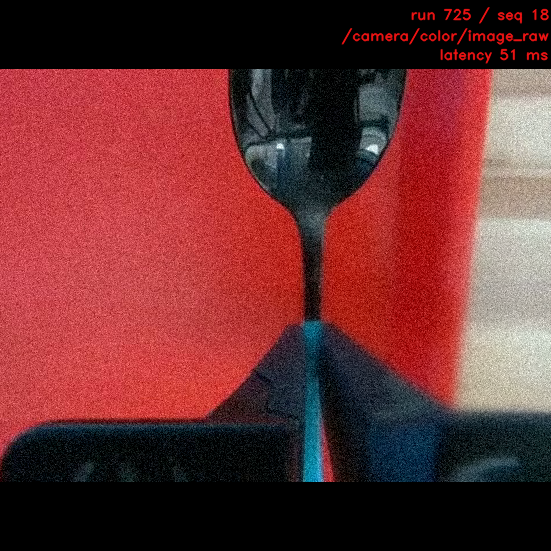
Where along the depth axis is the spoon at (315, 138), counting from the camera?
9.2 centimeters
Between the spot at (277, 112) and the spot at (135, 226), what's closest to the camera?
the spot at (277, 112)
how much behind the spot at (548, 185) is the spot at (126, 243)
2.5 centimeters
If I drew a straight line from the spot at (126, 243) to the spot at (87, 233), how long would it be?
1.9 centimeters
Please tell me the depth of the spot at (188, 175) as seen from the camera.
15.8 centimeters
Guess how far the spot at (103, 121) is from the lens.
15.9 centimeters
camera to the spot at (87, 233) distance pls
16.8 centimeters
